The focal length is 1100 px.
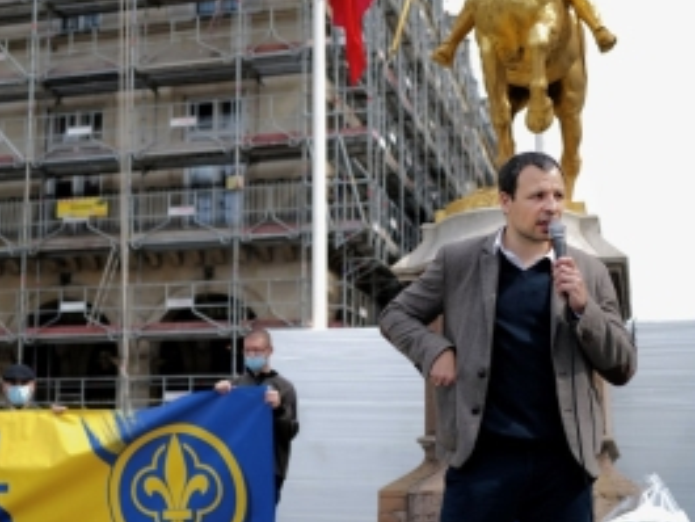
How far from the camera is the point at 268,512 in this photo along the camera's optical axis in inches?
258

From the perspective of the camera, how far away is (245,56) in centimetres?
2417

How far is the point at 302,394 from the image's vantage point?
9.38 meters

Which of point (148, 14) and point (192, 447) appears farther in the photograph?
point (148, 14)

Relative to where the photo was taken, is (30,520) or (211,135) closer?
(30,520)

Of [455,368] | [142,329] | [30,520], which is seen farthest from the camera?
[142,329]

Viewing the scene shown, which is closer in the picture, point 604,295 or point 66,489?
point 604,295

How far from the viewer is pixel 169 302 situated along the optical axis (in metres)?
24.2

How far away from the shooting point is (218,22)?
2548cm

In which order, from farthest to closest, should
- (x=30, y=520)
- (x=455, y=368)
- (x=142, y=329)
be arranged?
(x=142, y=329), (x=30, y=520), (x=455, y=368)

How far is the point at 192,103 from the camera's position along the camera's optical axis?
25.8 metres

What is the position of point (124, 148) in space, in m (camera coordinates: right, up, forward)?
(-5.00, 2.52, 24.37)

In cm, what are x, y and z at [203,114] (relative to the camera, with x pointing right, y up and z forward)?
(-341, 345, 2579)

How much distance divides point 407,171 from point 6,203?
11187 millimetres

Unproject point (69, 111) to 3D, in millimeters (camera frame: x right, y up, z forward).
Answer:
(-6751, 3625, 26363)

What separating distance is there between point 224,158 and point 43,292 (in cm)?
528

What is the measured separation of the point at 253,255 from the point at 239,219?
3.50 feet

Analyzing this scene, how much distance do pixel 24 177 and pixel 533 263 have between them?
23.9m

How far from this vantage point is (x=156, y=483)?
6.59 metres

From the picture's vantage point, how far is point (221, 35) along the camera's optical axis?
83.3ft

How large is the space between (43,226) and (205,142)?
4.50 m

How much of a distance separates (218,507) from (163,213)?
19148 mm

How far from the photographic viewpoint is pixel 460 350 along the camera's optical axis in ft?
10.2
